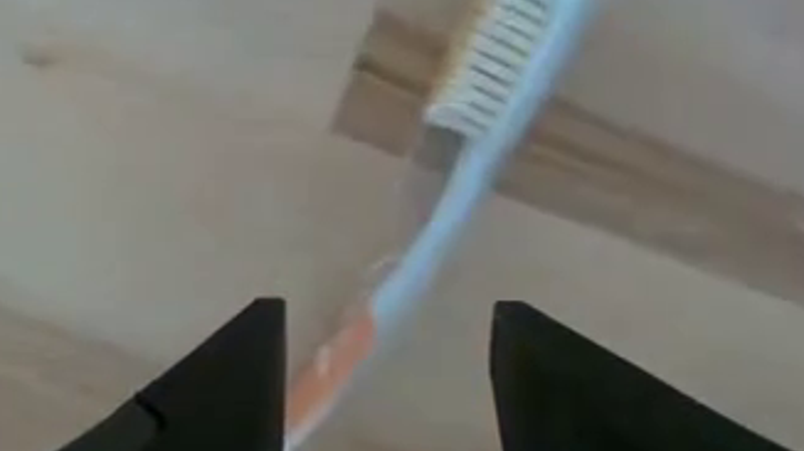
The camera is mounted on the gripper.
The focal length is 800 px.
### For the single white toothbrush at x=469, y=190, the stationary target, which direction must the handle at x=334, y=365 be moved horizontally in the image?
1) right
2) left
1) right

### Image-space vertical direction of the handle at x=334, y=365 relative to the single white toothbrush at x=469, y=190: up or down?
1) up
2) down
2) down

